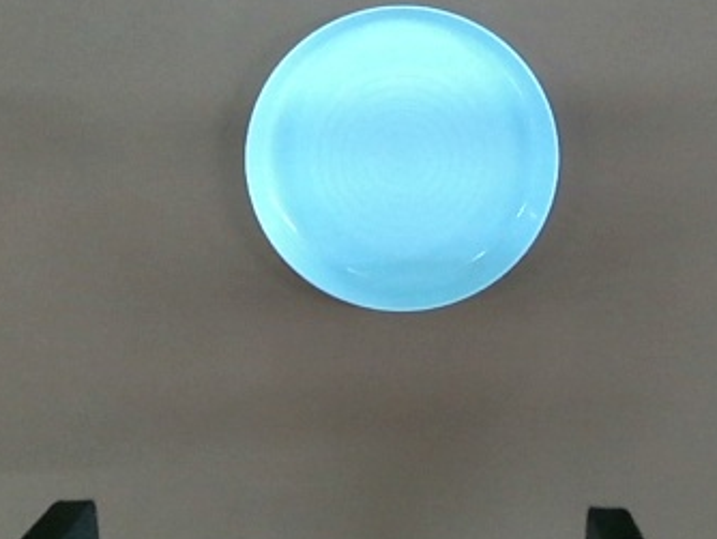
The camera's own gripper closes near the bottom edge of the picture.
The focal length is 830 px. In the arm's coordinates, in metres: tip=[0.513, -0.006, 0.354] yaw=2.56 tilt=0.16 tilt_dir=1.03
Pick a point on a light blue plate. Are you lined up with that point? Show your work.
Light blue plate: at (402, 134)
Spot straight below the gripper: (376, 166)
Offset right in the image ~ 0.015 m
Offset up in the image ~ 0.019 m
Image right, in the arm's axes = (cos(yaw), sin(yaw)) = (cos(2.56), sin(2.56)) = (-0.836, 0.549)
Image up, in the arm's axes = (-sin(yaw), cos(yaw)) = (-0.549, -0.836)
Move = offset right * image right + offset up * image up = 0.015 * (-0.836, 0.549) + 0.019 * (-0.549, -0.836) = (-0.023, -0.008) m
Target = tip + move = (0.513, -0.006) + (-0.023, -0.008) = (0.490, -0.014) m
Distance to move = sqrt((-0.023)**2 + (-0.008)**2) = 0.024 m
Lined up (within 0.02 m)? 0.024 >= 0.02, so no
